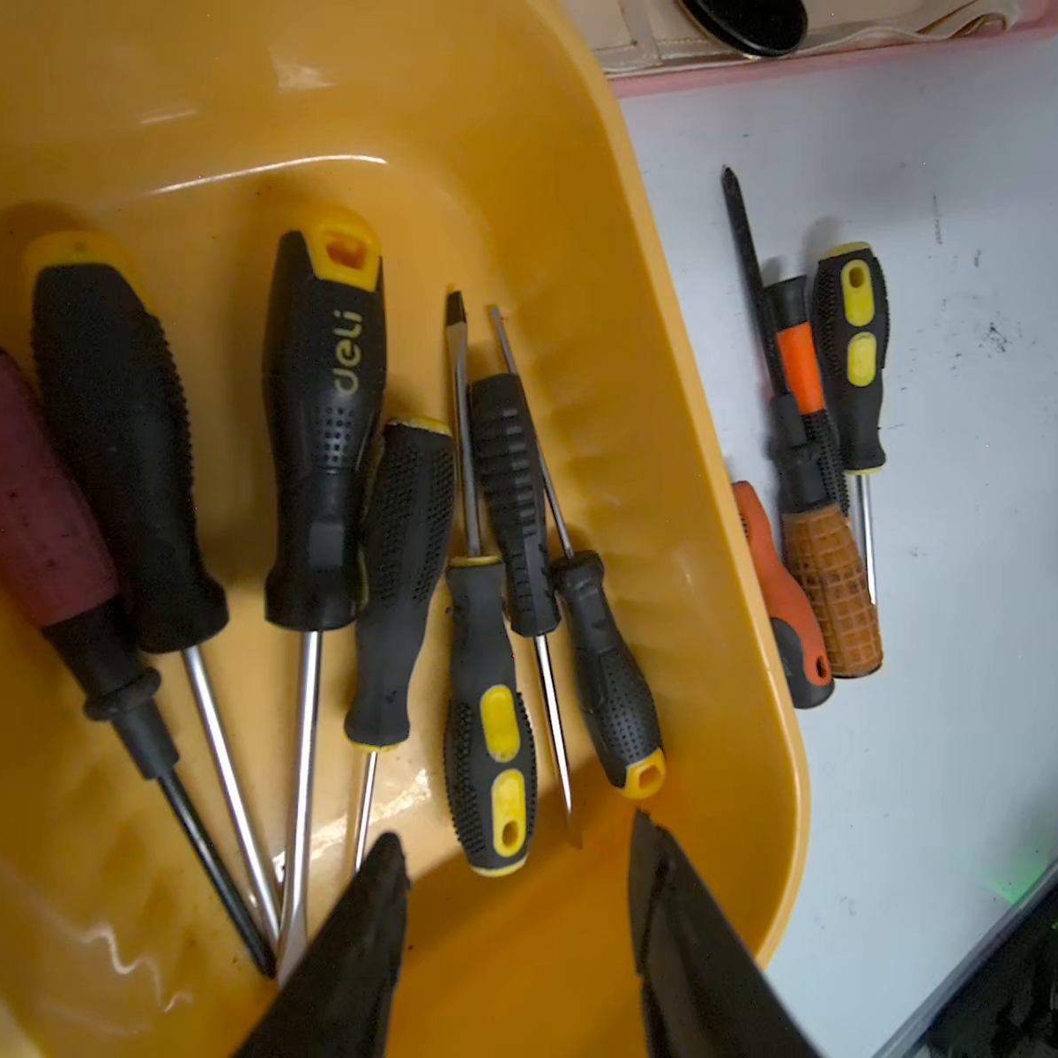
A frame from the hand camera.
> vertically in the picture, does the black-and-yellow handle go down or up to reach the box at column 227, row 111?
up
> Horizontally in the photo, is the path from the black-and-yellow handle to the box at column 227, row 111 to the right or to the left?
left
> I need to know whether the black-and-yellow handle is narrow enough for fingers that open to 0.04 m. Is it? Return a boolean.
True
